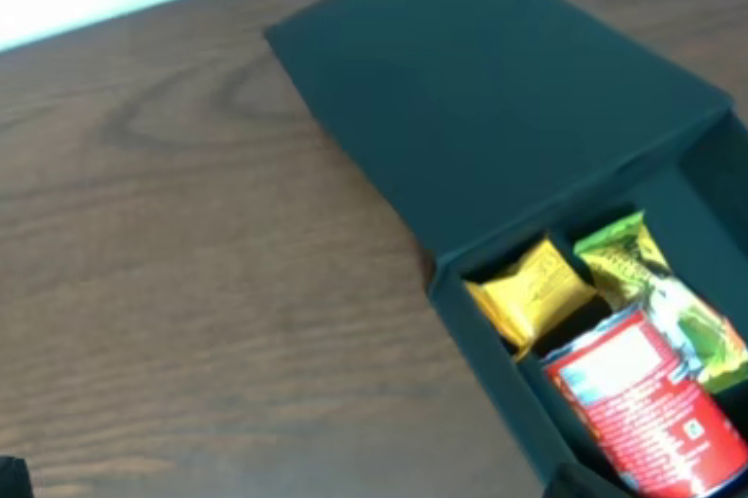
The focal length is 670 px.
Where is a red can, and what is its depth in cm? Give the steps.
Position in the image: (662, 431)
Opposite edges: (599, 448), (696, 377)
Size in the image = sqrt((696 - 599)^2 + (448 - 377)^2) = 120 px
Physical size ≈ 6.5 cm
Distance from the camera = focal length * physical size / size in the image = 670 * 6.5 / 120 = 36.3 cm
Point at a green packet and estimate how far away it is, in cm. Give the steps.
Position in the image: (621, 256)
Opposite edges: (602, 229), (727, 385)
Size in the image = sqrt((727 - 602)^2 + (385 - 229)^2) = 200 px
Physical size ≈ 12.0 cm
Distance from the camera = focal length * physical size / size in the image = 670 * 12.0 / 200 = 40.2 cm
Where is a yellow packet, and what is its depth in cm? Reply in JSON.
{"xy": [538, 291], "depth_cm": 42.1}
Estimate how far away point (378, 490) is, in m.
0.432
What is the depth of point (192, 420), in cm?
45.5
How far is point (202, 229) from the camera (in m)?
0.491
